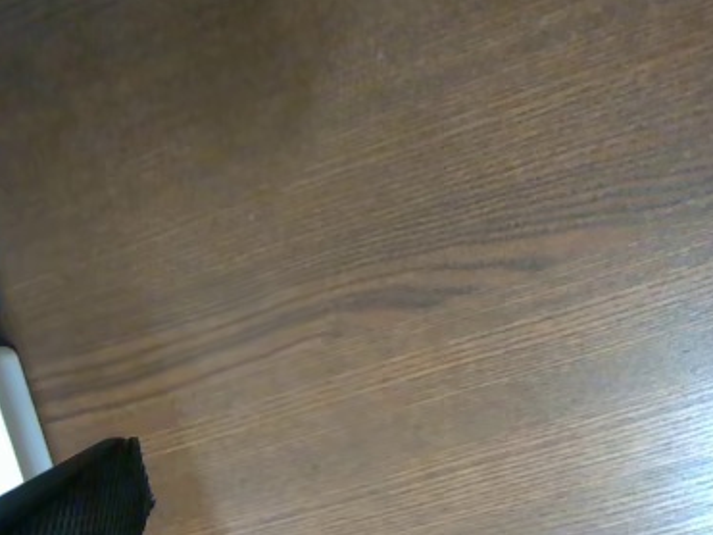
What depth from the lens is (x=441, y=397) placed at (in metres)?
0.275

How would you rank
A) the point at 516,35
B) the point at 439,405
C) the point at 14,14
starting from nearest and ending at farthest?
the point at 516,35
the point at 439,405
the point at 14,14

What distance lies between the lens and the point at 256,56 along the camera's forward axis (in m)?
0.275

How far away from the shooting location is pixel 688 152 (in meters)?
0.238

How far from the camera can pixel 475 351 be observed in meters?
0.269

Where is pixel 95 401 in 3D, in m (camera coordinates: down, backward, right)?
(0.063, -0.314, -0.121)

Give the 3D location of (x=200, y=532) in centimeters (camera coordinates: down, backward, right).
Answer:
(12.4, -31.0, -7.2)

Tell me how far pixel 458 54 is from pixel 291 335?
0.143 m

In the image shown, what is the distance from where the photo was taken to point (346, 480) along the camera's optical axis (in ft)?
0.951

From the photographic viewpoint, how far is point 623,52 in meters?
0.239

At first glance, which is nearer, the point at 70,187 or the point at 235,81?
the point at 235,81

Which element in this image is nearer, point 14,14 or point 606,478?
point 606,478

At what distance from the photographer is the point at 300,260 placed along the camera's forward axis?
282 mm

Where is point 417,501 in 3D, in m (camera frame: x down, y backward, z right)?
(0.105, -0.283, 0.028)

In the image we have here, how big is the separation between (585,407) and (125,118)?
0.240 meters

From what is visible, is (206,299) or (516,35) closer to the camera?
(516,35)

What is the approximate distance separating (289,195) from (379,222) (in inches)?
1.65

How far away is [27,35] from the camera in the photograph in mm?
298

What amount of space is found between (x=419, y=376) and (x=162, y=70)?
17.7cm

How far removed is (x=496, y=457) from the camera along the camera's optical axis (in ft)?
0.894

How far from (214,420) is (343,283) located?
0.089 metres

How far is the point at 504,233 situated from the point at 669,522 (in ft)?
0.475

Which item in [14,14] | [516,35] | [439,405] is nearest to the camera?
[516,35]
